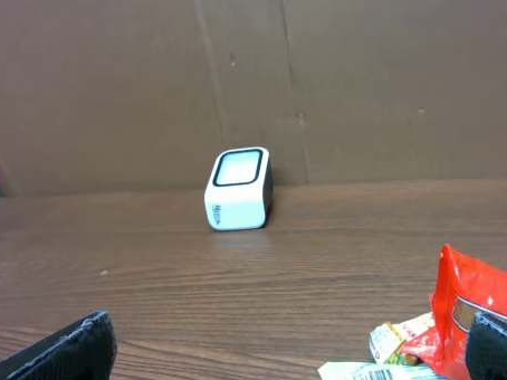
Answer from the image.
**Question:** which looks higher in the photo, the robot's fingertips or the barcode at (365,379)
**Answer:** The robot's fingertips.

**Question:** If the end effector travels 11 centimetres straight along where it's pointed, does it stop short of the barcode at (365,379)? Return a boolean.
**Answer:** False

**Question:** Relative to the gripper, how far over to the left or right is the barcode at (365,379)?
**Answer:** Right: 45 millimetres.

